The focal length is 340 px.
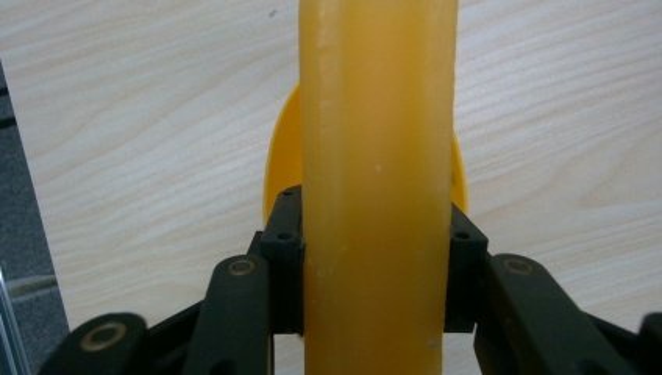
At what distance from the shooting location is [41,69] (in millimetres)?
193

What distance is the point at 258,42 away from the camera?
0.630 ft

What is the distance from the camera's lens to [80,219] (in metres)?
0.19

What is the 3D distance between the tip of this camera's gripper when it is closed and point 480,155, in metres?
0.10

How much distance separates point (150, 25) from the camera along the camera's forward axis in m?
0.19

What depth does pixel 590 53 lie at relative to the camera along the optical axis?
188mm

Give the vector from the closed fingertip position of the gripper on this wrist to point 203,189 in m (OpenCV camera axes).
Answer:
(-0.080, -0.006, 0.073)

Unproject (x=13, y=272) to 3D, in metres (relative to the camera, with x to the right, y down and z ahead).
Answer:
(-0.836, 0.223, 0.886)

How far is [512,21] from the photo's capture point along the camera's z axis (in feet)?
0.62

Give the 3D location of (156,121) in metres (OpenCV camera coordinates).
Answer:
(-0.098, -0.038, 0.190)

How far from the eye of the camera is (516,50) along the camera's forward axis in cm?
18.9

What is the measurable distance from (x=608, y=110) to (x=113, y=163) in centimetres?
27.7

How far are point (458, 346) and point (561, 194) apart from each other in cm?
9.9

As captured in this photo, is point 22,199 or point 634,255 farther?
point 22,199

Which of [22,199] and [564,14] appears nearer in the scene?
[564,14]

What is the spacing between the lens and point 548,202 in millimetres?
183

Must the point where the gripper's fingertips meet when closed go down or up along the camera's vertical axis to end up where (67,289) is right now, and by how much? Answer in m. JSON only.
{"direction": "down", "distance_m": 0.048}

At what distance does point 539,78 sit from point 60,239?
0.28 metres

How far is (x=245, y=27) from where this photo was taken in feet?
0.63

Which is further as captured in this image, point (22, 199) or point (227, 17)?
point (22, 199)

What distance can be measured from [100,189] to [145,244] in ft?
0.13

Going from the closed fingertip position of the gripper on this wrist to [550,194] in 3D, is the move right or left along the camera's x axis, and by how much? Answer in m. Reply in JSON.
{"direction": "right", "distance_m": 0.109}

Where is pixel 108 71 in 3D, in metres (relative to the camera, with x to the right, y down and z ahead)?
(-0.127, -0.067, 0.192)

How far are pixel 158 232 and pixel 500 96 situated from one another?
20.3 centimetres

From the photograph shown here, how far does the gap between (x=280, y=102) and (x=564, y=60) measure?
161mm
